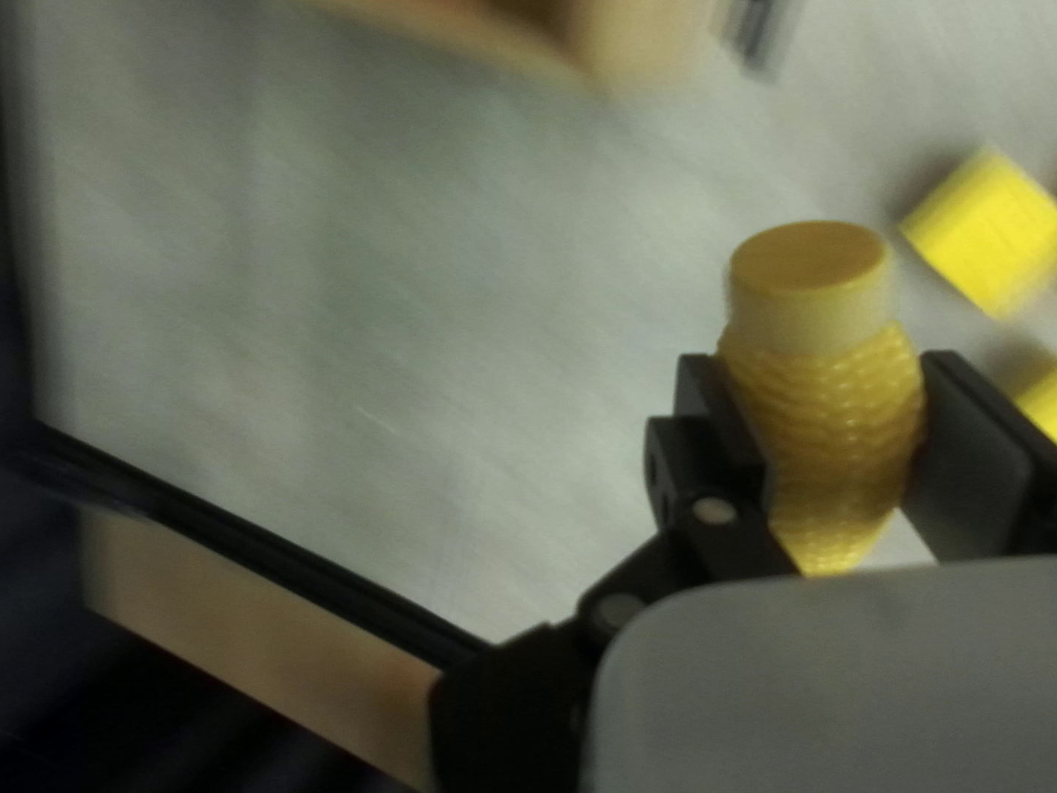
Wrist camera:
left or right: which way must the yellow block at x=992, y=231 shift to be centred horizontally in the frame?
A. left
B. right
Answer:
A
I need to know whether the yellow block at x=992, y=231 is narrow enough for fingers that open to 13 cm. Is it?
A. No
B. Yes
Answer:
B
